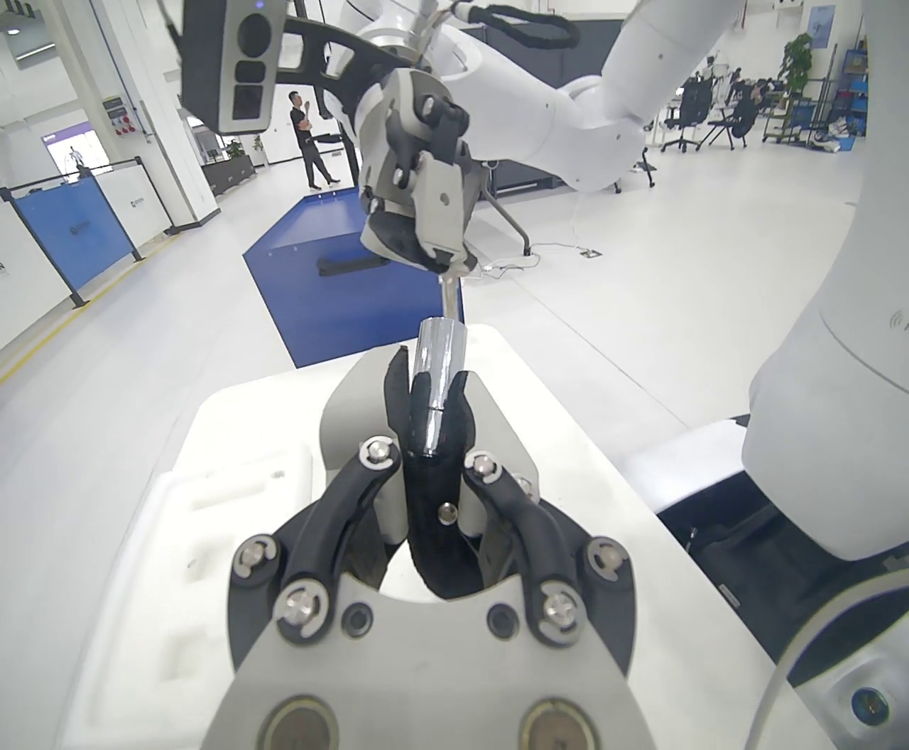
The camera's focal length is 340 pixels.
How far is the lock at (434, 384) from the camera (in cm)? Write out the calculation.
Physical size: about 4.4 cm
Edges: (426, 439), (446, 317)
Size in pixels = sqrt((446 - 426)^2 + (439 - 317)^2) = 124 px
Distance = focal length * physical size / size in pixels = 340 * 4.4 / 124 = 12.1 cm
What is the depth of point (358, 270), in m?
0.647
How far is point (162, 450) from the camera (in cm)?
145.3
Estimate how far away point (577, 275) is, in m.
2.287
